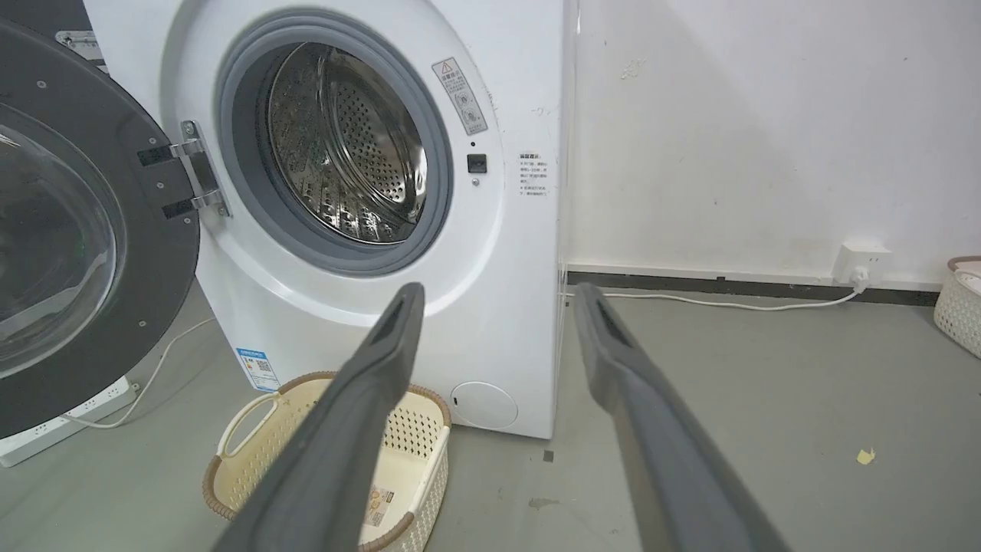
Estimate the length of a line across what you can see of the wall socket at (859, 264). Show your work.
Actual span ≈ 12.4 cm
Edge pixels: (835, 262), (890, 267)
Apparent span = √((890 - 835)² + (267 - 262)²) = 55 px
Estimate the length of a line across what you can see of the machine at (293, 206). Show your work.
Actual span ≈ 56.3 cm
Edge pixels: (97, 198), (558, 219)
Apparent span = √((558 - 97)² + (219 - 198)²) = 461 px
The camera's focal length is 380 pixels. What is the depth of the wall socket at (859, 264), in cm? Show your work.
Distance = focal length · actual span / apparent span = 380 · 12.4 / 55 = 85.7 cm
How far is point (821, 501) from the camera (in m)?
0.557
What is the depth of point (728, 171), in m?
0.859
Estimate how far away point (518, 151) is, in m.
0.417
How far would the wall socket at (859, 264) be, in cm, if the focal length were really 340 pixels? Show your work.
Distance = focal length · actual span / apparent span = 340 · 12.4 / 55 = 76.7 cm
